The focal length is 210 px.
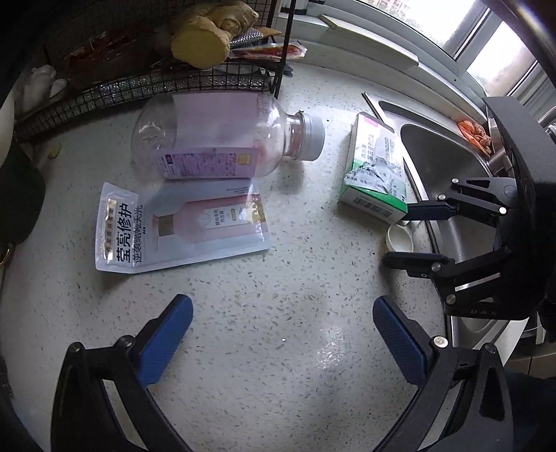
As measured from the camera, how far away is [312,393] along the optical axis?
0.389 ft

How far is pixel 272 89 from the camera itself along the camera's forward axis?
0.187m

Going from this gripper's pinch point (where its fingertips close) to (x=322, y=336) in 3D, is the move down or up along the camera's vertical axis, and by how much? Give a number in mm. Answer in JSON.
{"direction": "down", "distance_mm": 37}

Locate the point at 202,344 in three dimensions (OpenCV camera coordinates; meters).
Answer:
(-0.051, 0.072, 0.119)

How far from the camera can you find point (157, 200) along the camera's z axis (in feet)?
0.472

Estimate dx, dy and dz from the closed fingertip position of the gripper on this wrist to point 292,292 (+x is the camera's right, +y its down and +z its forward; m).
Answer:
(0.009, 0.006, 0.013)

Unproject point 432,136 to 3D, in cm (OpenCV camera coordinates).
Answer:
(29.0, -18.5, 29.8)

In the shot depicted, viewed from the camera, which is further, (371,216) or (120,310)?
(371,216)

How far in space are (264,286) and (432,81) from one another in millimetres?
505

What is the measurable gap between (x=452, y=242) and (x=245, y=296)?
0.759 ft

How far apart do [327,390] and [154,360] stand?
0.391 ft

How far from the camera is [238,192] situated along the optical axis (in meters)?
0.159

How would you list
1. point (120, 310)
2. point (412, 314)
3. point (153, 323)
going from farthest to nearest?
point (412, 314), point (120, 310), point (153, 323)

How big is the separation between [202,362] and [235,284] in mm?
59

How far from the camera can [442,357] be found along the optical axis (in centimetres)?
5.3

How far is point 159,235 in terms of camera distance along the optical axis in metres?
0.135

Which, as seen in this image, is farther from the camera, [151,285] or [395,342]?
[151,285]

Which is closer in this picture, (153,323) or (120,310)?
(153,323)

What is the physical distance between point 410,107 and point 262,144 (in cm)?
36.0

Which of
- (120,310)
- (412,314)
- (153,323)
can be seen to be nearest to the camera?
(153,323)

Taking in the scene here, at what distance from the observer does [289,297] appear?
0.142 m

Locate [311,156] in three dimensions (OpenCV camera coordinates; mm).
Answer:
(25, -60, 158)

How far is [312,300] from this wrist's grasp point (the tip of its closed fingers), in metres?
0.029

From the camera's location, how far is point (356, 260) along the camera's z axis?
0.528 ft

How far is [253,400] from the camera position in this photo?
0.363 feet

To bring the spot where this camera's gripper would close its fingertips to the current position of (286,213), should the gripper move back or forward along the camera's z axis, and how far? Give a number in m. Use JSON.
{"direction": "forward", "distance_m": 0.033}

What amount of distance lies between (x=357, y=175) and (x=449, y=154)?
0.380m
